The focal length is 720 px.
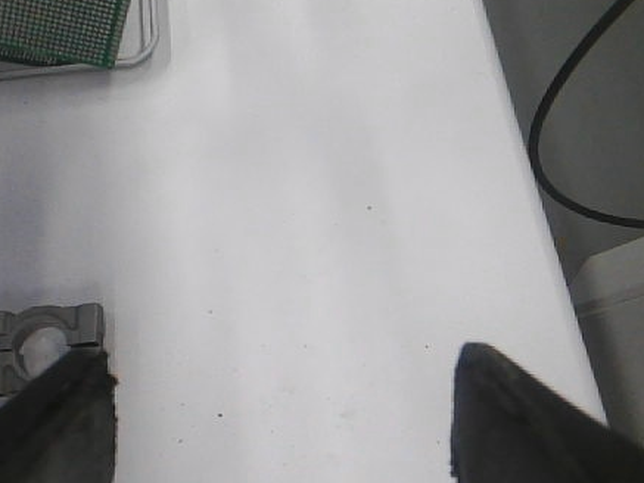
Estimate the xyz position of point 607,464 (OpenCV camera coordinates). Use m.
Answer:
(0.030, 0.024, 0.080)

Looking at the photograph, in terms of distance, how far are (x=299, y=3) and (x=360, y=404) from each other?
22.5cm

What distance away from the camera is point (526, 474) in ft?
0.299

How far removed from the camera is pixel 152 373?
327 mm

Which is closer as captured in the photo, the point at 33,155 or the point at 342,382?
the point at 342,382

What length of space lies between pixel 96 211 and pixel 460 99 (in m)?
0.197

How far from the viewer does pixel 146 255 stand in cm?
34.9

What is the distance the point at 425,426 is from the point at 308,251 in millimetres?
96

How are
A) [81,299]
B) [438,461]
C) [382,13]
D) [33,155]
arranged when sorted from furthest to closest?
[382,13] → [33,155] → [81,299] → [438,461]

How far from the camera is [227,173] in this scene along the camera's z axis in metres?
0.366

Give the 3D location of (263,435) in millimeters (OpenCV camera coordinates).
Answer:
(-26, 85, 318)

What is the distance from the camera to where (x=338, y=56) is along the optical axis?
0.394m

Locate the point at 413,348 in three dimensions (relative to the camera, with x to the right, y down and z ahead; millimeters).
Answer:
(41, 49, 334)

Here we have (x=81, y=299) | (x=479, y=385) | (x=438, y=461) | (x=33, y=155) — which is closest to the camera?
(x=479, y=385)

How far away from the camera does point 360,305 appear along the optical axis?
1.118ft

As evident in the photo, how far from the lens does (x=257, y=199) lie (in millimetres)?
361

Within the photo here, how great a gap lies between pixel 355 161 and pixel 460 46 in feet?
0.297

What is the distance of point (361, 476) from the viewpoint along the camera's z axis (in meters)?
0.312

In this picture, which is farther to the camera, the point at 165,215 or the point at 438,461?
the point at 165,215

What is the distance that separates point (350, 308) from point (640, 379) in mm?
483

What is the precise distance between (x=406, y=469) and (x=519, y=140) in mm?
173

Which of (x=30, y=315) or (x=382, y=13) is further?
(x=382, y=13)

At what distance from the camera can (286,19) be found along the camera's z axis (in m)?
0.403
